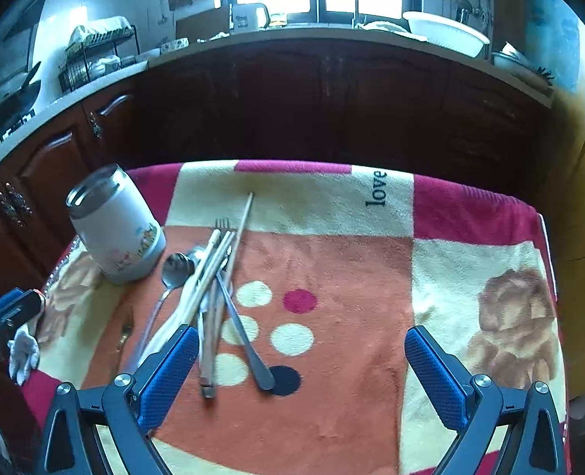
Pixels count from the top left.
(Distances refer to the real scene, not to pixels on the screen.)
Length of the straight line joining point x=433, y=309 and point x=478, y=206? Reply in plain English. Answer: Approximately 174 mm.
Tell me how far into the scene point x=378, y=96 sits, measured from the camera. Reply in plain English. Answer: Its depth is about 749 mm.
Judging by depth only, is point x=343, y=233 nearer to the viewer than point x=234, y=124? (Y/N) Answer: Y
